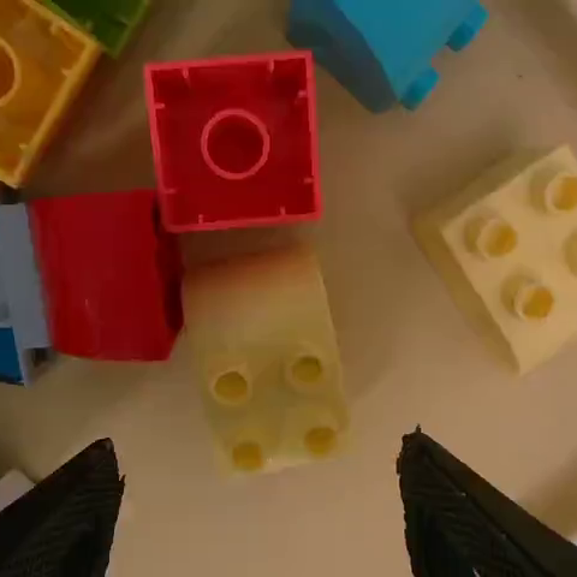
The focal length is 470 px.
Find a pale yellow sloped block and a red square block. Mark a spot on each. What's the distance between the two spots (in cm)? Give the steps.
Pale yellow sloped block: at (267, 362), depth: about 10.1 cm
Red square block: at (235, 143), depth: about 9.6 cm
Difference across the image: about 4.6 cm
Depth difference = 10.1 - 9.6 = 0.5 cm
Distance = sqrt(difference across the image^2 + depth difference^2) = sqrt(4.6^2 + 0.5^2) = 4.6 cm
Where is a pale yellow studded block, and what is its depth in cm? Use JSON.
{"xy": [525, 257], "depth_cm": 10.2}
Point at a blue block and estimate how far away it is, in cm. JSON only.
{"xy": [381, 41], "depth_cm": 8.7}
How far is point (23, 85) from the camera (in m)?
0.09
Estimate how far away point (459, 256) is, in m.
0.10
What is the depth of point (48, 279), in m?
0.10
